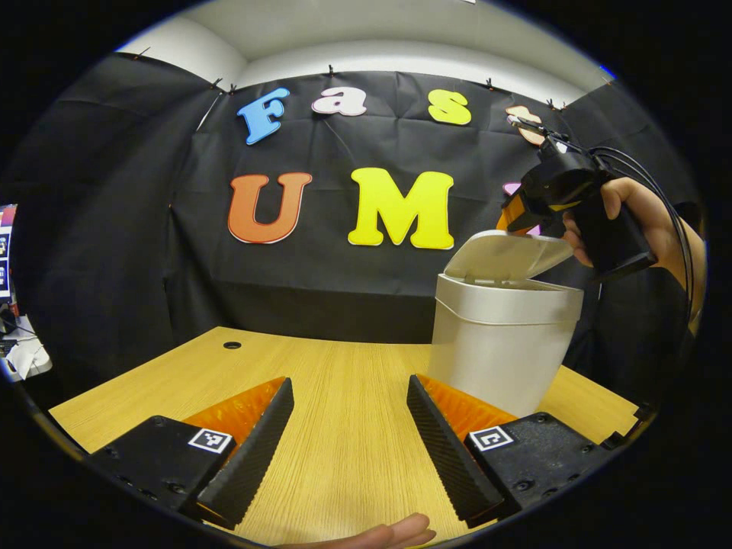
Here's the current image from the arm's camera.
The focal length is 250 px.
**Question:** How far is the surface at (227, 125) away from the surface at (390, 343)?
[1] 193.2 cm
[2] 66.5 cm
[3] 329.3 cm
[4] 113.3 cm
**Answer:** [4] 113.3 cm

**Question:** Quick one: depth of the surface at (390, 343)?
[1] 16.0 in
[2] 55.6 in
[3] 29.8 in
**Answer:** [3] 29.8 in

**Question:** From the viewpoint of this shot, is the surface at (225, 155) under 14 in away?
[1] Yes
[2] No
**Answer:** [2] No

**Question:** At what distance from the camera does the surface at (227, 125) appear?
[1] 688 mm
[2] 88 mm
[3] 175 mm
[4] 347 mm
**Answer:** [1] 688 mm

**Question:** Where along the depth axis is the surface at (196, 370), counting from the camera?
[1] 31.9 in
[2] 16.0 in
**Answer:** [2] 16.0 in

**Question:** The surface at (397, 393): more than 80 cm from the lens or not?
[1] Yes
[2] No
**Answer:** [2] No

